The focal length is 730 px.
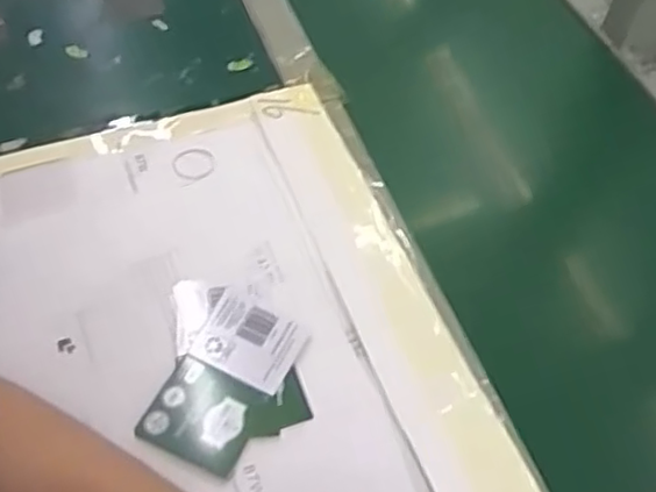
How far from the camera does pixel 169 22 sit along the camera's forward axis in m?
0.747

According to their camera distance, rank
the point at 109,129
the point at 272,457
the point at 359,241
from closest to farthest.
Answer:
the point at 272,457 < the point at 359,241 < the point at 109,129

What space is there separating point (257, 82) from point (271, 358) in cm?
30.3

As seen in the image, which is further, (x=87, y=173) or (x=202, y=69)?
(x=202, y=69)

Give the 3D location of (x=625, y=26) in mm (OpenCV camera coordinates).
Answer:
(305, -225, 750)

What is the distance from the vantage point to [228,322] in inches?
20.82

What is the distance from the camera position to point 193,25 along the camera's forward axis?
0.753 meters

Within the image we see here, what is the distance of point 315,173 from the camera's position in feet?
2.032

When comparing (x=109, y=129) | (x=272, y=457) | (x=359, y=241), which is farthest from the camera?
(x=109, y=129)

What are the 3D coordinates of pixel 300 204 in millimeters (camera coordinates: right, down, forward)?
(-22, -34, 601)

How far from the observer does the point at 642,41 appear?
749 mm

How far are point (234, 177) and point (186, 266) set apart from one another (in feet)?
0.317

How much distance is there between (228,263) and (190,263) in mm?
30

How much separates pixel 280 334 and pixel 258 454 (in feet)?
0.284

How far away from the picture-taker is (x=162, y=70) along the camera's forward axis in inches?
27.76

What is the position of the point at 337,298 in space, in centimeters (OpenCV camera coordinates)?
(0.7, 3.9, 55.0)

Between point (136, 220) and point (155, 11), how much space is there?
283 millimetres

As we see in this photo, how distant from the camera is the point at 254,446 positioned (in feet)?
1.579

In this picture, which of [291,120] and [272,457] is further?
[291,120]

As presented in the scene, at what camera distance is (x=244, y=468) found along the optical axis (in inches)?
18.65

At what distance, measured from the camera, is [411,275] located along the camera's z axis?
1.818 feet

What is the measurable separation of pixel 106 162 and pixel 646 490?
0.596 m
